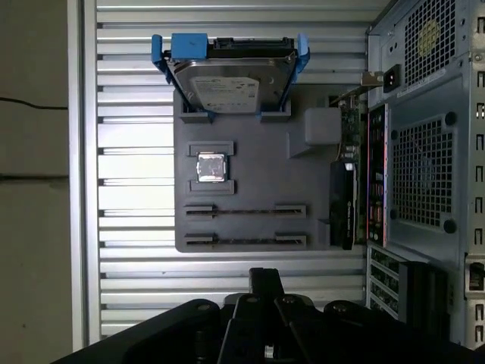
Input: Would lifting the black expansion card at <341, 205> straight up in the picture leave it on the left side of the image?
Output: No.
Input: A mislabeled point sits on the black expansion card at <341, 205> although it was supposed to mark the small square processor chip at <211, 167>. Is the mistake an offset to the right or left?
Output: Right.
